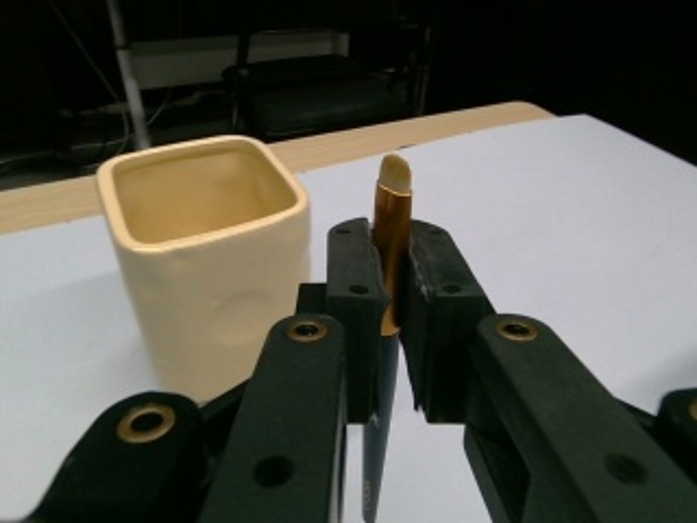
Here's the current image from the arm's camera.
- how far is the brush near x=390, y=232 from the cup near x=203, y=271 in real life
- 11.3 centimetres.
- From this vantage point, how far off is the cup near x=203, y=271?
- 19.1 centimetres.
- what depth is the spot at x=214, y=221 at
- 27.1 centimetres.
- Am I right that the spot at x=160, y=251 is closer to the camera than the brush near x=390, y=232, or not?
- No.
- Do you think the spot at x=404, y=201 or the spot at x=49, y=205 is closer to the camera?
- The spot at x=404, y=201.
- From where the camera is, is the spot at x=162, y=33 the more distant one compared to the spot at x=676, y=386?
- Yes.
